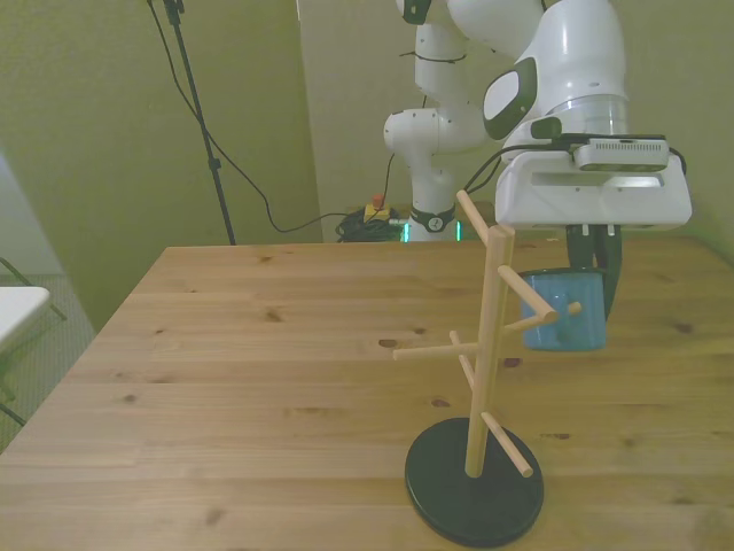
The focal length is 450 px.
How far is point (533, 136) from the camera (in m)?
0.459
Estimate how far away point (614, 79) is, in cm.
46.3
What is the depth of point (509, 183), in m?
0.462
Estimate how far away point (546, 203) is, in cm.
46.2
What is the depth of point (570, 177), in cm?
47.1
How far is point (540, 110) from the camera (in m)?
0.516
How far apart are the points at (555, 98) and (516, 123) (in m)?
0.067
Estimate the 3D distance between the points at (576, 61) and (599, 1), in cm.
7.4
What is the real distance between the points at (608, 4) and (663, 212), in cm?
23.1
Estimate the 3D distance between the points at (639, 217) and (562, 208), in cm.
8.1
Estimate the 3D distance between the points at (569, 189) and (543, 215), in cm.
3.9
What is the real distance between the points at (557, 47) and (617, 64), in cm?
6.3
